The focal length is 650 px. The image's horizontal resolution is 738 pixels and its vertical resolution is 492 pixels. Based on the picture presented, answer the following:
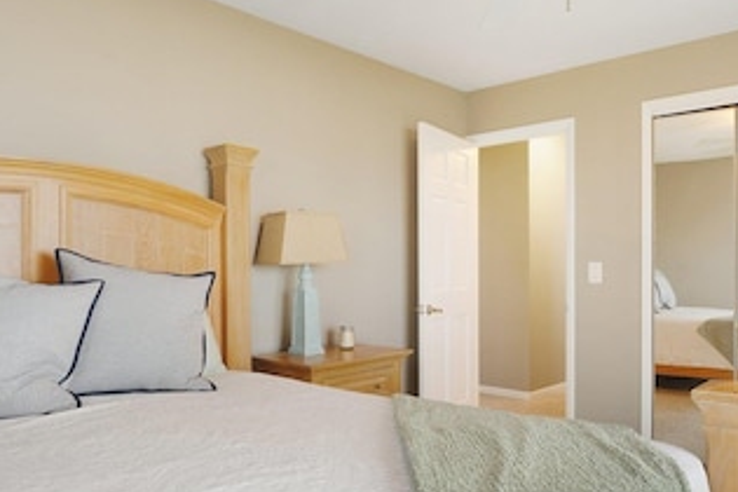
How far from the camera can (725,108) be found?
135 inches

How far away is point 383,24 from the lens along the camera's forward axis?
11.3ft

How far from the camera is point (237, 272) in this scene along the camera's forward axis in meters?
3.06

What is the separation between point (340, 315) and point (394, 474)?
8.20ft

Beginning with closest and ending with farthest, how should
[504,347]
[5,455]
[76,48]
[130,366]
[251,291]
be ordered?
[5,455] → [130,366] → [76,48] → [251,291] → [504,347]

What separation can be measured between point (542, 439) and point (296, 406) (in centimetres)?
77

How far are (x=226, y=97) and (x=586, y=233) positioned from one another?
2.23 metres

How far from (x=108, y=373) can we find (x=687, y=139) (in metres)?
3.16

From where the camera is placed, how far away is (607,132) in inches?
152

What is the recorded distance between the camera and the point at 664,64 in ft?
11.9

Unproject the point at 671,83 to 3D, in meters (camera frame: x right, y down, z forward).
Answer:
(1.73, -0.92, 3.60)

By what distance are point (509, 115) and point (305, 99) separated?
149 cm

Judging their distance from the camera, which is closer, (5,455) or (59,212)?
(5,455)

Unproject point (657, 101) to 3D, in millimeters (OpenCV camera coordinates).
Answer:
(1667, -825, 3640)

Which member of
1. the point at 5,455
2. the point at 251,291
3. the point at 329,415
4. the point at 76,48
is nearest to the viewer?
the point at 5,455

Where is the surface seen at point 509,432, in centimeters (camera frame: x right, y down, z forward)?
(35, 45, 154)

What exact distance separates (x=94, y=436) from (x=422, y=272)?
2581mm

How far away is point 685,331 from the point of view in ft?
11.7

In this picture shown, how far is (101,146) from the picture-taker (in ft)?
9.37

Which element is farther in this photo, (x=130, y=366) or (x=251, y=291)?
(x=251, y=291)

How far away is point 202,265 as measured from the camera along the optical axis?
9.83 ft

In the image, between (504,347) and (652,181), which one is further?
(504,347)

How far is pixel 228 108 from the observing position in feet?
10.8
